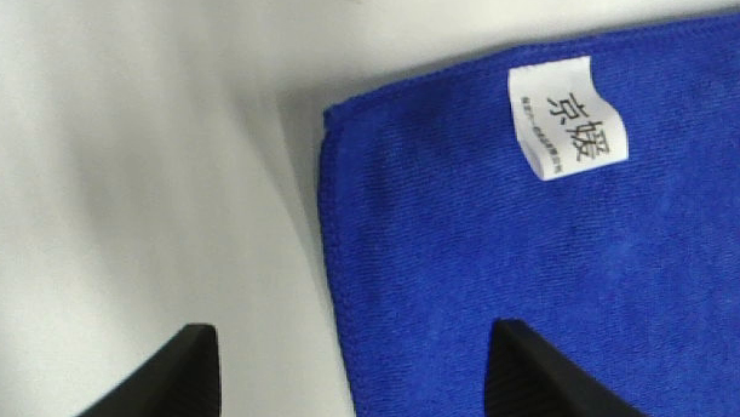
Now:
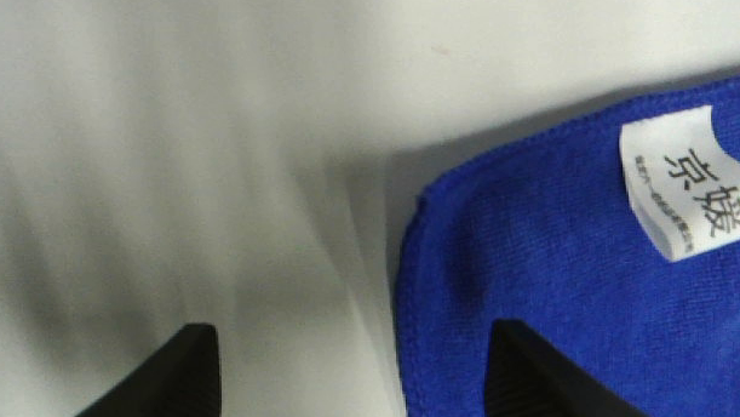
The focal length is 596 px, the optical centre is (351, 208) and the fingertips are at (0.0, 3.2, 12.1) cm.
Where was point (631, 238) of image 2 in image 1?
[523, 169]
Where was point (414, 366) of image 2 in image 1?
[339, 269]
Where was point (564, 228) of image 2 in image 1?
[464, 158]
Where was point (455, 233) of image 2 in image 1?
[370, 156]
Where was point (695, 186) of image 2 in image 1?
[570, 121]
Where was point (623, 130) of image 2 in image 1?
[510, 74]
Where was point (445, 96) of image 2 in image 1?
[359, 39]
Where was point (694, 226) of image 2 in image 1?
[563, 151]
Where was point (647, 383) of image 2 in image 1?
[544, 298]
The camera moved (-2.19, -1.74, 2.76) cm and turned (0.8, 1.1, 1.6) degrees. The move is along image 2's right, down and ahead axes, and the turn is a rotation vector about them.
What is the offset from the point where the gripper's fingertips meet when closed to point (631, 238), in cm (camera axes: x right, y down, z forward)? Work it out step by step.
Match in image 1: (523, 169)
Lens distortion: small
Without the rotation = (523, 169) rotated by (-0.8, -1.1, -1.6) degrees = (509, 173)
Parallax in x = 509 - 631 = -122 px
Pixels from centre = 509 - 351 = 158 px
Depth = (focal length × move right - pixels from centre × move ahead) / parallax = (596 × (-2.19) - 158 × 2.76) / (-122) = (-1305.24 - 436.08) / (-122) = -1741.32 / (-122) = 14.3 cm
Right of the camera = (x - centre x) × depth / focal length = (631 - 351) × 14.3 / 596 = 6.7 cm
Down from the camera = (y - centre y) × depth / focal length = (238 - 208) × 14.3 / 596 = 0.7 cm
Offset = (right, down, depth) - fingertips = (6.7, 0.7, 14.3) - (0.0, 3.2, 12.1) = (6.7, -2.5, 2.2) cm
Between the fingers? no
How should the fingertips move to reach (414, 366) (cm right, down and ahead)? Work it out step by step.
Match in image 1: (339, 269)
Lens distortion: small
Without the rotation = (339, 269) rotated by (-0.8, -1.1, -1.6) degrees = (329, 278)
Parallax in y = 278 - 366 = -88 px
Pixels from centre = 278 - 208 = 70 px
Depth = (focal length × move down - pixels from centre × move ahead) / parallax = (596 × (-1.74) - 70 × 2.76) / (-88) = (-1037.04 - 193.2) / (-88) = -1230.24 / (-88) = 14.0 cm
Right of the camera = (x - centre x) × depth / focal length = (414 - 351) × 14.0 / 596 = 1.5 cm
Down from the camera = (y - centre y) × depth / focal length = (366 - 208) × 14.0 / 596 = 3.7 cm
Offset = (right, down, depth) - fingertips = (1.5, 3.7, 14.0) - (0.0, 3.2, 12.1) = (1.5, 0.5, 1.9) cm
Between the fingers? no
